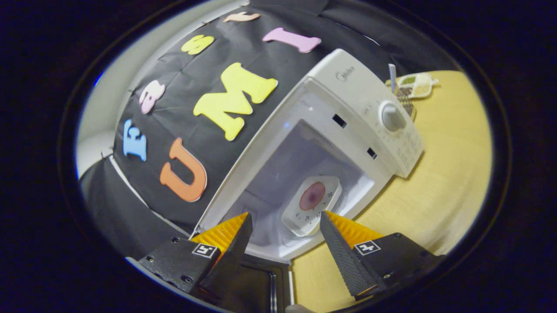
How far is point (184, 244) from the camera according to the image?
0.059 m

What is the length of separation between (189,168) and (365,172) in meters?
0.721

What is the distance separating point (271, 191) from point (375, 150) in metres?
0.438

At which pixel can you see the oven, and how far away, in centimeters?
(348, 82), 12.3 centimeters

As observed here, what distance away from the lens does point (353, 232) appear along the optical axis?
0.087 metres

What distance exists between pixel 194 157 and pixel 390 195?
742 millimetres

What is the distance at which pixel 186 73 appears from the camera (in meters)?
0.501

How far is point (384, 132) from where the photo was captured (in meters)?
0.143

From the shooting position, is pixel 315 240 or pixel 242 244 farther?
pixel 315 240

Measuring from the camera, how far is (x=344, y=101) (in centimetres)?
13.4

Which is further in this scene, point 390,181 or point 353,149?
point 390,181

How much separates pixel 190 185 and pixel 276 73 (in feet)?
2.484

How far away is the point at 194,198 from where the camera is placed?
62.7cm

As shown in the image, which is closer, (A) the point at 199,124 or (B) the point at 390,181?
(B) the point at 390,181

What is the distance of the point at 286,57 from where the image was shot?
1.622ft

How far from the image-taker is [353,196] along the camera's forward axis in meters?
0.228

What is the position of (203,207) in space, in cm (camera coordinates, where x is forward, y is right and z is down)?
(63.9, -42.1, 29.5)

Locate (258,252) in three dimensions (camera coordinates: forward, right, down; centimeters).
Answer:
(21.0, -4.2, 20.1)

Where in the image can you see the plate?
(311, 204)
